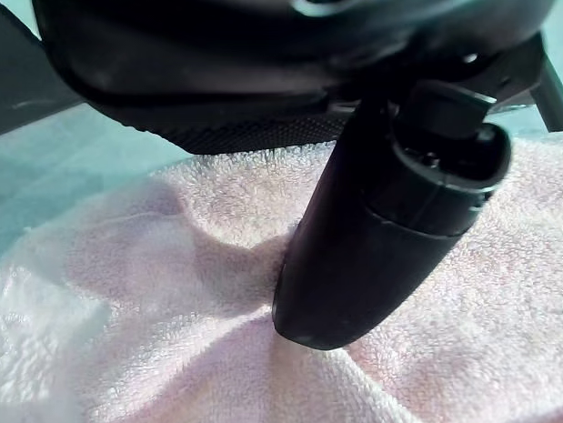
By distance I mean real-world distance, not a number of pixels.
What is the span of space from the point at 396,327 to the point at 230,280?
0.06 m

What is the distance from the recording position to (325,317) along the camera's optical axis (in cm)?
7.1

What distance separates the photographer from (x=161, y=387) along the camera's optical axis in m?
0.09

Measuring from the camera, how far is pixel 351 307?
0.07 metres

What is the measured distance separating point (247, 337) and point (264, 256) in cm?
2.7

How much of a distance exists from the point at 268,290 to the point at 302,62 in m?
0.07

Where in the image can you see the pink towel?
(169,314)

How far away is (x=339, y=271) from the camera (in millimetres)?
60

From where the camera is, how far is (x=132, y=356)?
88 millimetres

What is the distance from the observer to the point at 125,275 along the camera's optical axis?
100mm

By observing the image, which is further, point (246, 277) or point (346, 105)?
point (246, 277)

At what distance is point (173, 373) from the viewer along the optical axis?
0.283 ft

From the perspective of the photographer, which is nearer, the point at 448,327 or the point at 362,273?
the point at 362,273

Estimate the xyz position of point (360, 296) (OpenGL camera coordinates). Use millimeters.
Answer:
(18, -20, -62)

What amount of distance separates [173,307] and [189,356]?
1.7cm

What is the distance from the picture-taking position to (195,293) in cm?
9.5

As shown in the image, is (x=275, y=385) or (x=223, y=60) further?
(x=275, y=385)

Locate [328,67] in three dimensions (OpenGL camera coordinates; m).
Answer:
(0.008, 0.025, -0.050)
